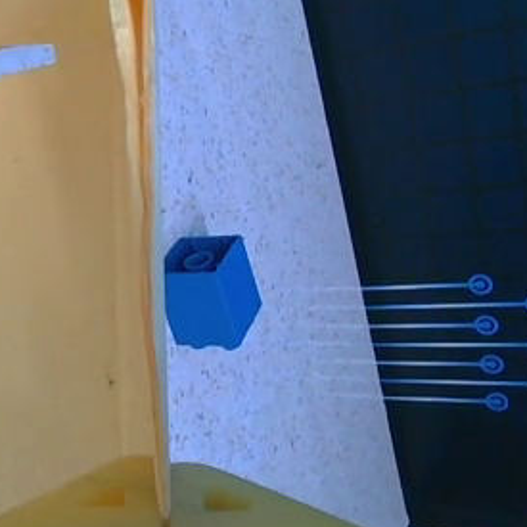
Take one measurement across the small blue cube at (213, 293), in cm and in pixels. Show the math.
True size: about 5.0 cm
Edges: (213, 236), (213, 347)
Size in the image = 347 - 236 = 111 px
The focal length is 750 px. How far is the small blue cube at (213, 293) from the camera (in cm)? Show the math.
Distance from the camera = focal length * true size / size in the image = 750 * 5.0 / 111 = 33.8 cm
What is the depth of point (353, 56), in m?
0.55
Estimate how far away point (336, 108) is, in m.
0.57
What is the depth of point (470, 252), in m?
0.57
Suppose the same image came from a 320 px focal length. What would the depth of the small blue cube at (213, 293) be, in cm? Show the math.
Distance from the camera = focal length * true size / size in the image = 320 * 5.0 / 111 = 14.4 cm
